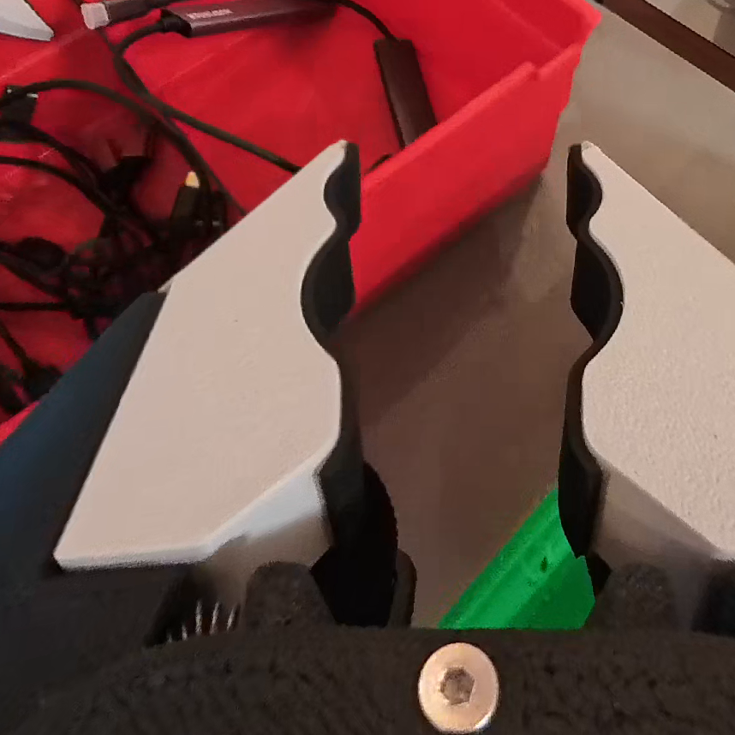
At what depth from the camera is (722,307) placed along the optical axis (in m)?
0.09

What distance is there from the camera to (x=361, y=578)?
0.28m

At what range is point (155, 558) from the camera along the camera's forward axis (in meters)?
0.07

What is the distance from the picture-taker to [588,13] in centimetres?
23.3

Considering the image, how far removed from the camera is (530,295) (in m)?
0.31

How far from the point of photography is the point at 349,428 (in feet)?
0.26

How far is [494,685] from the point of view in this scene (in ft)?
0.19

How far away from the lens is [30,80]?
0.34 meters
